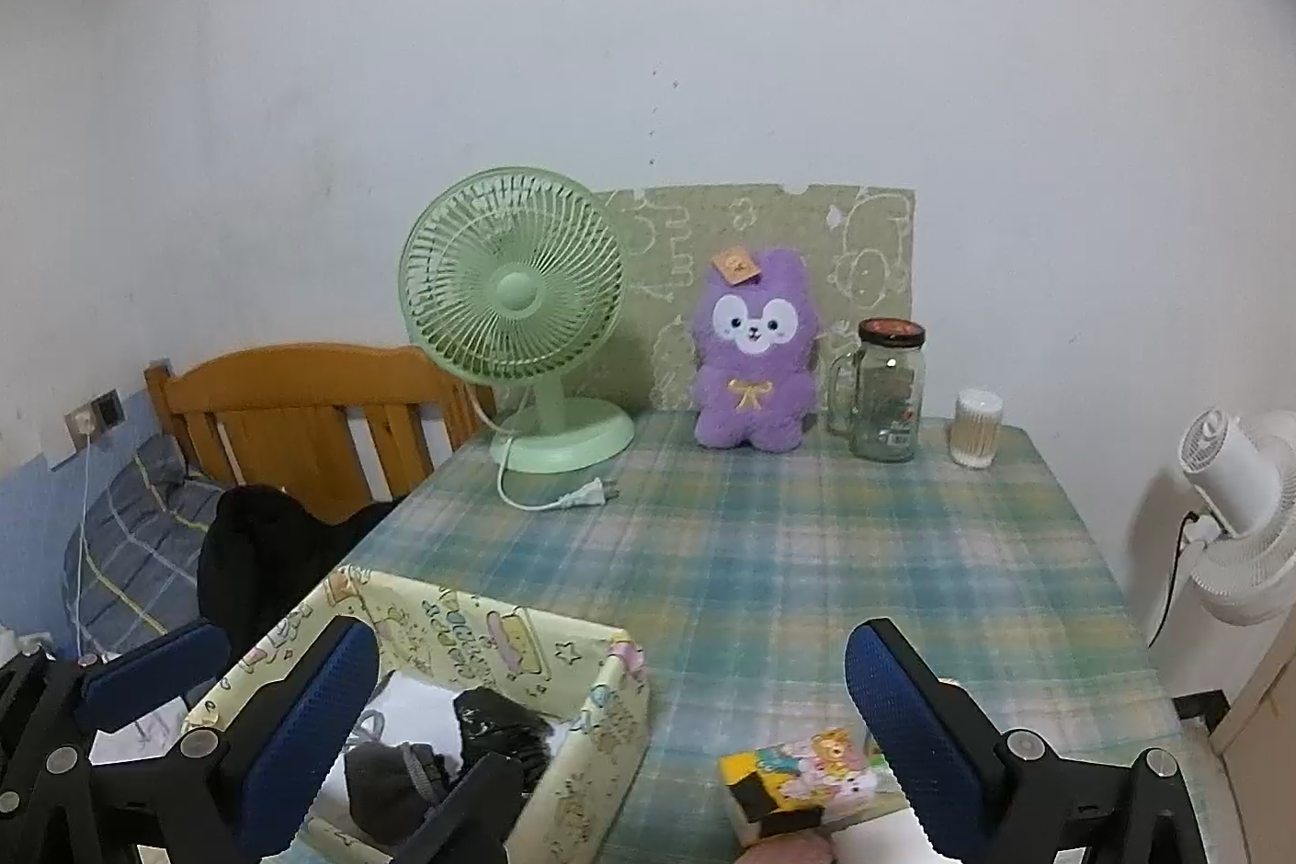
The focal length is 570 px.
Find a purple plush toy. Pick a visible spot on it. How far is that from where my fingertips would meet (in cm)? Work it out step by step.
Where the fingertips would meet: at (615, 617), depth ≈ 12.9 cm
Purple plush toy: at (755, 333), depth ≈ 56.8 cm
Ahead = object depth - fingertip depth = 56.8 - 12.9 = 43.9 cm
Right of the fingertips ≈ 15.0 cm
Down from the fingertips ≈ -17.1 cm
Straight-line distance = √(ahead² + right² + down²) = √(43.9² + 15.0² + (-17.1)²) = 49.4 cm
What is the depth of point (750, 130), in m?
0.54
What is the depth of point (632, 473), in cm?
59.2
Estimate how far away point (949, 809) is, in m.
0.06
